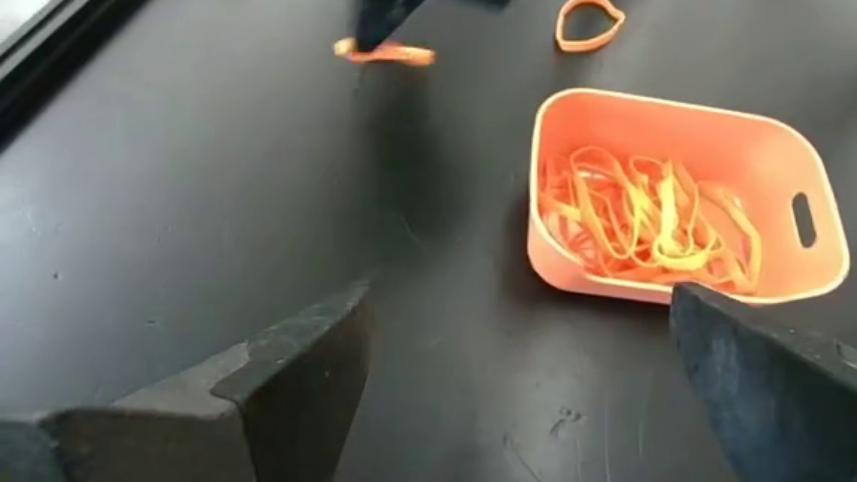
Would the shallow orange plastic basket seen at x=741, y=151 remain out ahead of the end effector after it moves 12 cm forward? Yes or no?

Yes.

Is the shallow orange plastic basket left or right of the gripper, and by how much? Answer in a sentence.

That's 13.9 cm right.

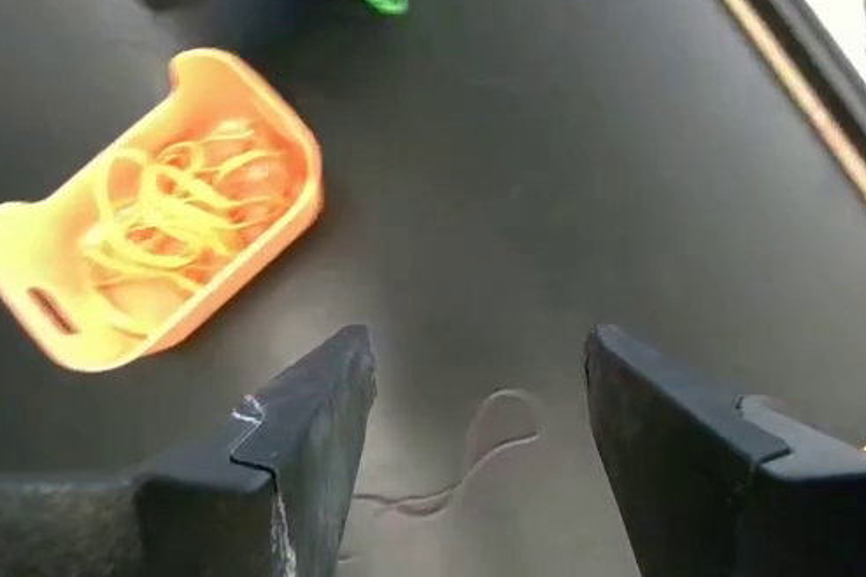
Would the orange basket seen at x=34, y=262 remain out ahead of the end effector after it moves 34 cm forward? Yes or no?

No.

Is the orange basket left or right of the gripper, and by how much? Answer in a sentence.

That's 21.6 cm left.

